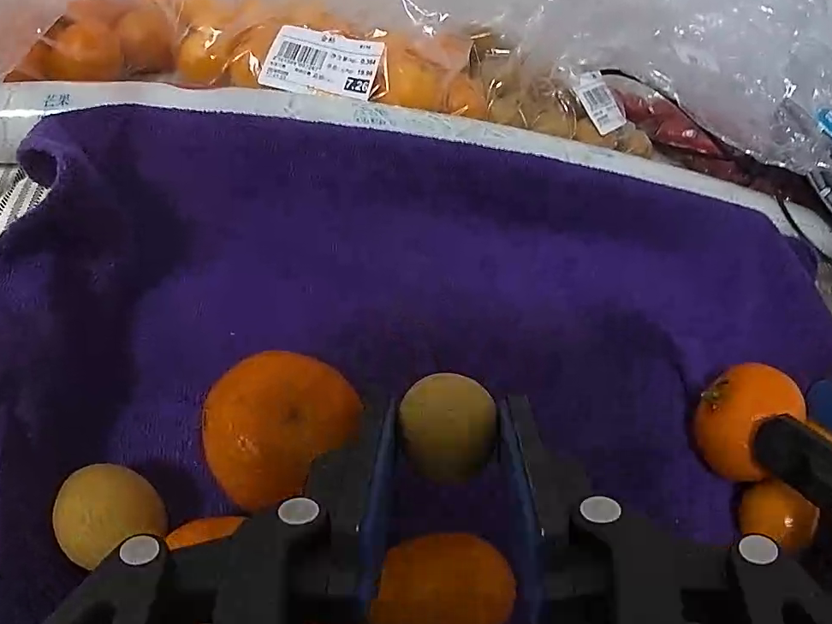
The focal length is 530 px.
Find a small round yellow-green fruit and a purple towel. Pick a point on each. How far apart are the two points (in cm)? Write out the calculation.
Small round yellow-green fruit: pixel (445, 425), depth ≈ 10.6 cm
Purple towel: pixel (454, 240), depth ≈ 20.8 cm
Difference in the image plane ≈ 4.5 cm
Depth difference = 20.8 - 10.6 = 10.2 cm
Straight-line distance = √(difference in the image plane² + depth difference²) = √(4.5² + 10.2²) = 11.1 cm
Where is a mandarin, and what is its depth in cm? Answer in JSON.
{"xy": [442, 594], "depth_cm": 9.6}
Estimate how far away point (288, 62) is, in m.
0.234
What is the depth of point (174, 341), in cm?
14.3
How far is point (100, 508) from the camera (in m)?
0.086
